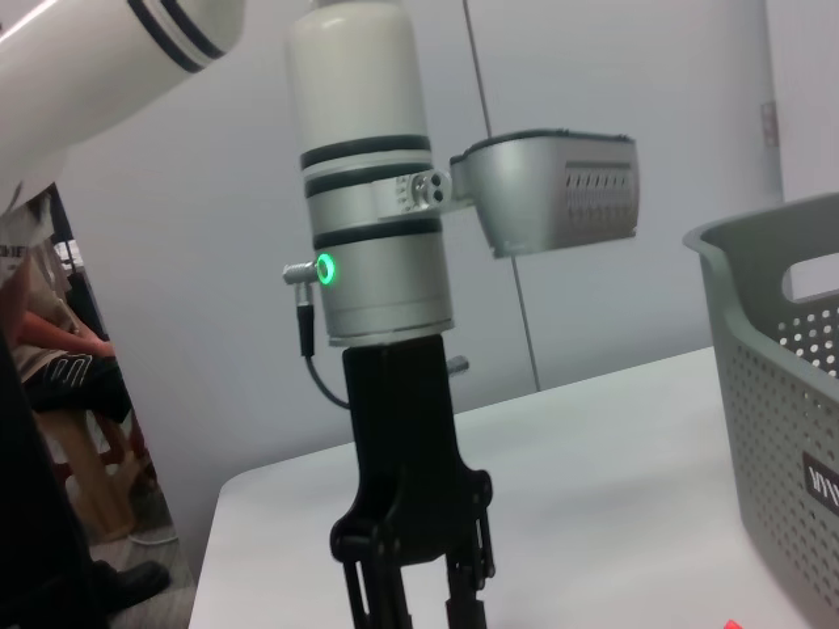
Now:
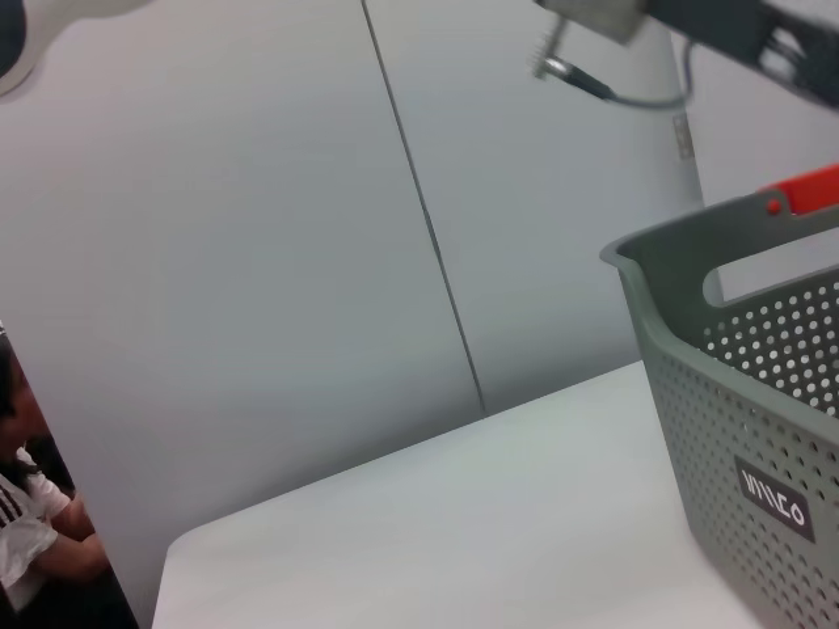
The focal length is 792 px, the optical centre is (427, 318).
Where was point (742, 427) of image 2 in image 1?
[815, 425]
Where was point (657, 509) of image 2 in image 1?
[709, 498]
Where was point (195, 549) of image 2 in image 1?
[249, 490]
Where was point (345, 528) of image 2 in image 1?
hidden
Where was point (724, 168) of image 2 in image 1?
[810, 161]
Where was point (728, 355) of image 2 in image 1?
[799, 352]
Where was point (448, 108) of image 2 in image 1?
[532, 78]
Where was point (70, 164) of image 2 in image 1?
[158, 107]
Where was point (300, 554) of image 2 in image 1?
hidden
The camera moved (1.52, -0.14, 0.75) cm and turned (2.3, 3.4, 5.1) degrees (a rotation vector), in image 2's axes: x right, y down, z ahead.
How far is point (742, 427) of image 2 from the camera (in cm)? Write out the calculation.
Match in image 1: (815, 425)
Lens distortion: small
Corrected for the turn = (815, 425) rotated by (-2.3, -3.4, -5.1) degrees = (769, 422)
Shift in x = 769 - 742 = 27 px
Pixels from centre = 769 - 427 = 342 px
Depth = (focal length * move right - pixels from centre * move ahead) / shift = (792 * 1.52 - 342 * 0.75) / 27 = (1203.84 - 256.5) / 27 = 947.34 / 27 = 35.1 cm
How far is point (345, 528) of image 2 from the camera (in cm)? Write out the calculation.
Match in image 1: hidden, so can't triangulate
Estimated depth ≈ 65.7 cm
